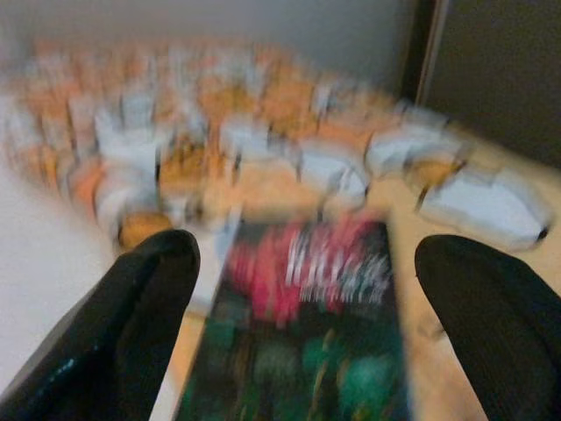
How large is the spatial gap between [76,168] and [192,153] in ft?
0.438

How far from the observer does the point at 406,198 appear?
0.394m

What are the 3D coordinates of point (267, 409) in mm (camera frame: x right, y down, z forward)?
(-11, 120, 216)

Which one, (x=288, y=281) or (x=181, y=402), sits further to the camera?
(x=288, y=281)

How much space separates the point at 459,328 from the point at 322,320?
179 millimetres

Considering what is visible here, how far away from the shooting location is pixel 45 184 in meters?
0.460

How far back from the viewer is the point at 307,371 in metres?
0.230

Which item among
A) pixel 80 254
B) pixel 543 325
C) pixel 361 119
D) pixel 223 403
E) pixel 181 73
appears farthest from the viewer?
pixel 181 73

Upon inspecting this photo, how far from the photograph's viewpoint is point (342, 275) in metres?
0.282

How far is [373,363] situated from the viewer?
0.753ft

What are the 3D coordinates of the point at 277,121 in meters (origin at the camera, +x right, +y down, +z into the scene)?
(-0.012, -0.144, 0.580)

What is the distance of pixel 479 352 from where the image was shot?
7.6 cm

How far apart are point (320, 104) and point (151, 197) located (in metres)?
0.385

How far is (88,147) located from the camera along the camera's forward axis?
0.440 meters

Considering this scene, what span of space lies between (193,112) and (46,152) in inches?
8.96

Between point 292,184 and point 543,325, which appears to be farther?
point 292,184

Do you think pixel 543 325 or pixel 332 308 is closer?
pixel 543 325

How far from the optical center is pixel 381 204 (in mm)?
388

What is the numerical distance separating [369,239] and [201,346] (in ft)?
0.523

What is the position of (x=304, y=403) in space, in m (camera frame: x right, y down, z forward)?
(0.012, 0.116, 0.216)

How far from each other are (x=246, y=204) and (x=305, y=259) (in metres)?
0.101

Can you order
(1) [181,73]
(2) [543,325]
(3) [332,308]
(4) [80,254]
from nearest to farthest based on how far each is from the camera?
(2) [543,325], (3) [332,308], (4) [80,254], (1) [181,73]

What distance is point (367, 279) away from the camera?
0.277 metres
